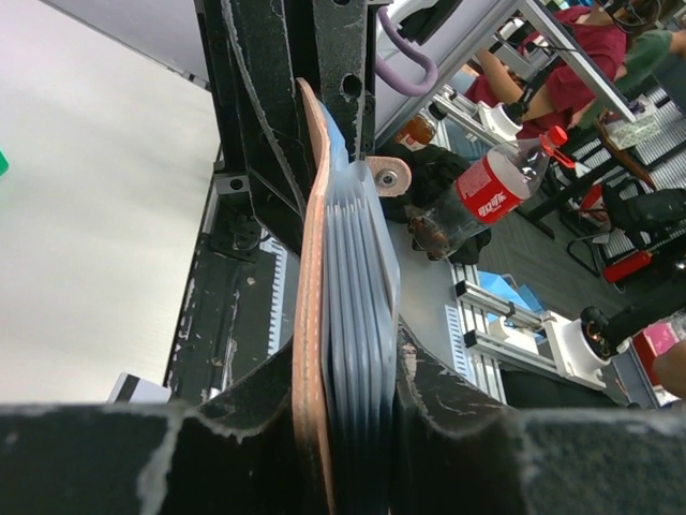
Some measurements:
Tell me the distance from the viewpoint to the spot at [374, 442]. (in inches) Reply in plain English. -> The depth is 3.5 inches.
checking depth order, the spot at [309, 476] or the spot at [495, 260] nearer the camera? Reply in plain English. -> The spot at [309, 476] is closer to the camera.
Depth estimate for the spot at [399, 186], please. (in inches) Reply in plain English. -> Close to 9.1 inches.
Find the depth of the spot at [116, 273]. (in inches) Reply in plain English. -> That's 21.0 inches.
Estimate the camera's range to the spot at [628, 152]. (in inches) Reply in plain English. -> Depth: 130.3 inches.
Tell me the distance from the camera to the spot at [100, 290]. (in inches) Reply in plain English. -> It's roughly 20.2 inches from the lens.
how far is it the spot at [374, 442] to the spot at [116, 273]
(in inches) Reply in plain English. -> 20.4 inches
